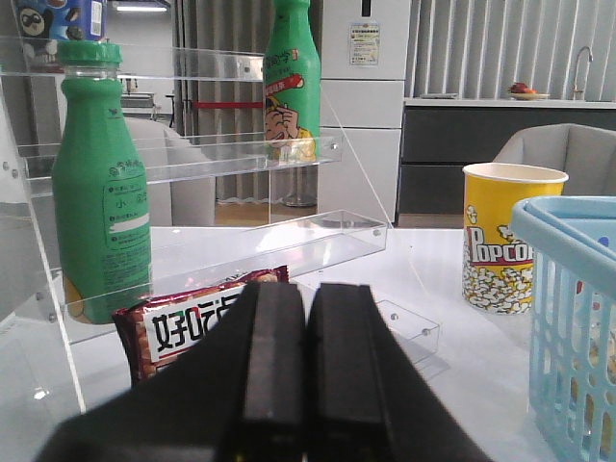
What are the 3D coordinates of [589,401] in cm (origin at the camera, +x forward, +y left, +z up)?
(32.4, -19.1, -13.1)

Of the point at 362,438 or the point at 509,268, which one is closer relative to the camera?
the point at 362,438

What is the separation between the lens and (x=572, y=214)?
0.413 meters

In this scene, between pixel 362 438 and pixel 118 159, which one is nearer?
pixel 362 438

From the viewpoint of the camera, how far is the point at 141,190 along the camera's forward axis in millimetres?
357

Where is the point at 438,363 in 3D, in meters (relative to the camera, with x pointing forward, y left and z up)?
(0.496, -0.136, -0.161)

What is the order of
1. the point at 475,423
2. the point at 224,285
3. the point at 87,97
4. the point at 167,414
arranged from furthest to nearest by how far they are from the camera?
1. the point at 475,423
2. the point at 224,285
3. the point at 87,97
4. the point at 167,414

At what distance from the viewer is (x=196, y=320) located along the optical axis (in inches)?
13.70

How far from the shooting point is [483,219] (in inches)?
22.92

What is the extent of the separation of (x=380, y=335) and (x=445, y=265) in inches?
27.82

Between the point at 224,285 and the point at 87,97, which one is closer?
the point at 87,97

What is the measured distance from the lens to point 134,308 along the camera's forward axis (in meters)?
0.332

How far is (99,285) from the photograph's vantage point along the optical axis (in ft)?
1.148

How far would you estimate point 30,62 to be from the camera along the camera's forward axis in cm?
43.2

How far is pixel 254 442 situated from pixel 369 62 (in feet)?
11.325

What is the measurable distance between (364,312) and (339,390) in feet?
0.088

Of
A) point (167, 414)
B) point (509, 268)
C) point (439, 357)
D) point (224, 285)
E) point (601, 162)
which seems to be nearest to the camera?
point (167, 414)

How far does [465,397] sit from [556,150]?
4.845 ft

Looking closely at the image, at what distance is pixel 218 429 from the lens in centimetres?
6.4

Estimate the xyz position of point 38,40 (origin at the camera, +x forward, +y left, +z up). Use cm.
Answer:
(42.7, 24.2, 15.1)

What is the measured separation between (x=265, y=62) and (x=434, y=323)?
366 millimetres

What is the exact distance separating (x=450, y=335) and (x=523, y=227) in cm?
23.5

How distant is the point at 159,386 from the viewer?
7.2 centimetres
